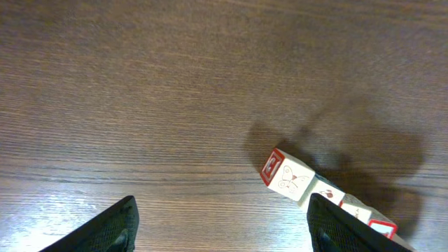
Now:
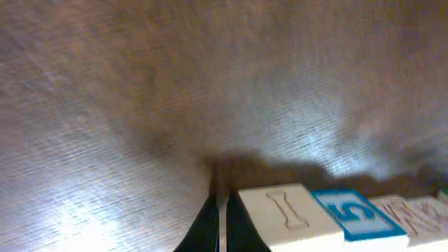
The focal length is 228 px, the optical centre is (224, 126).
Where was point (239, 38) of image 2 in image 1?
[299, 88]
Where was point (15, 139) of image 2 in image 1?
[212, 92]
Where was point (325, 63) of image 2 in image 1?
[328, 110]
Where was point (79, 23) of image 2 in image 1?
[252, 65]
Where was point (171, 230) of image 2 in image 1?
[240, 158]
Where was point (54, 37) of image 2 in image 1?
[243, 66]
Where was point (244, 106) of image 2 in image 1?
[292, 114]
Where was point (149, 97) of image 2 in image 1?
[261, 96]
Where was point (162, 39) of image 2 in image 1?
[274, 79]
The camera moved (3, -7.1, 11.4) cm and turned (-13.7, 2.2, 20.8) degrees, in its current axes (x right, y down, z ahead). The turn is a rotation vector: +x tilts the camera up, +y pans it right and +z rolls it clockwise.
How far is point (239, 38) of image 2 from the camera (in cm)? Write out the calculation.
Match in image 1: (299, 88)
Lens distortion: small
Corrected for the turn = (299, 88) rotated by (13.7, -2.2, -20.8) degrees = (266, 5)
Disparity in y = 5 − 38 = -33 px
Pixels from centre = 5 − 126 = -121 px
Depth = (focal length × move down − pixels from centre × move ahead) ÷ disparity = (228 × (-7.1) − (-121) × 11.4) ÷ (-33) = (-1618.8 − (-1379.4)) ÷ (-33) = -239.4 ÷ (-33) = 7.3 cm
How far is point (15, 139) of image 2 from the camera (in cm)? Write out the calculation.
Match in image 1: (212, 92)
Lens distortion: small
Corrected for the turn = (212, 92) rotated by (13.7, -2.2, -20.8) degrees = (180, 43)
Disparity in x = 180 − 15 = 165 px
Pixels from centre = 180 − 224 = -44 px
Depth = (focal length × move right − pixels from centre × move ahead) ÷ disparity = (228 × 3 − (-44) × 11.4) ÷ 165 = (684 − (-501.6)) ÷ 165 = 1185.6 ÷ 165 = 7.2 cm
